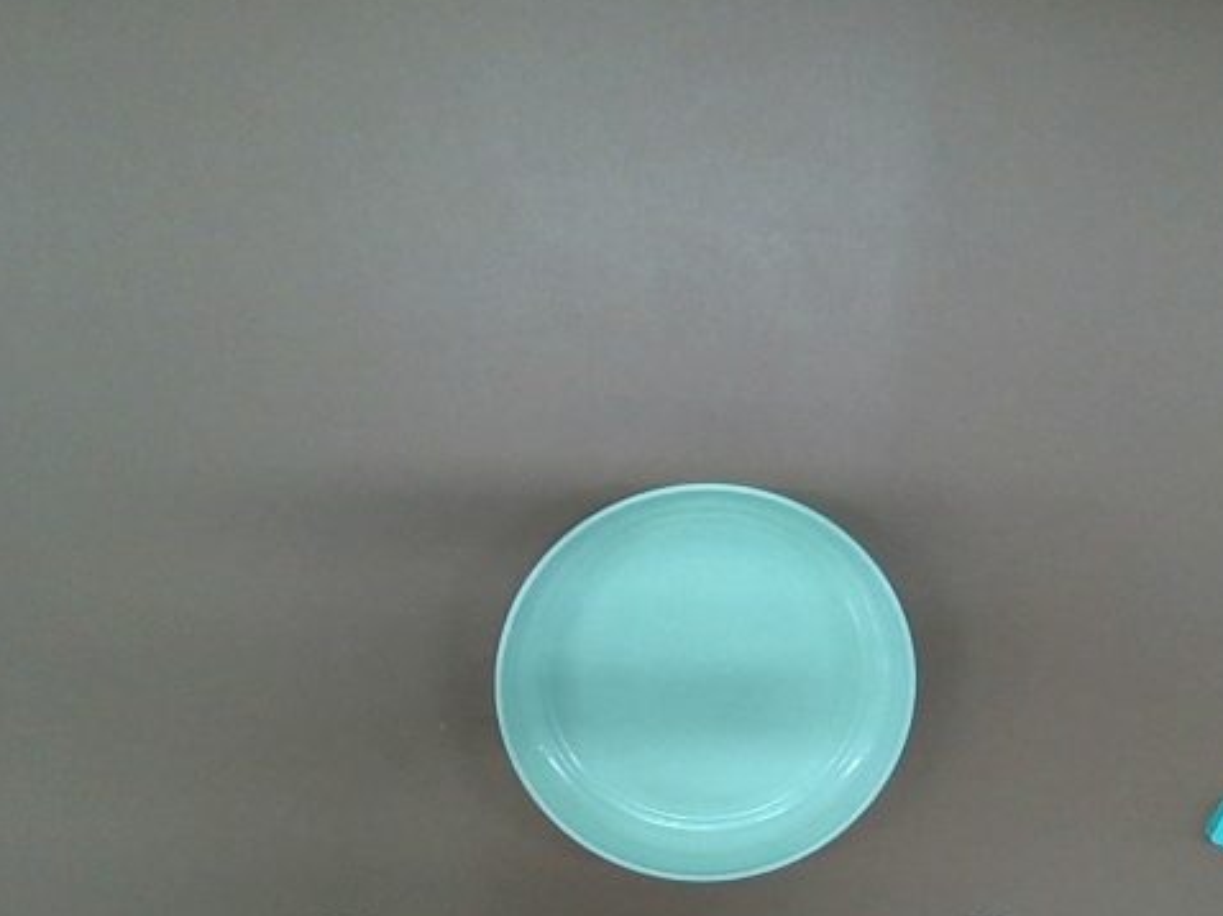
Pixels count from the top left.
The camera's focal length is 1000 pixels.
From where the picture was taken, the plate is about 0.487 m away.
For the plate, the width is 0.196 m.
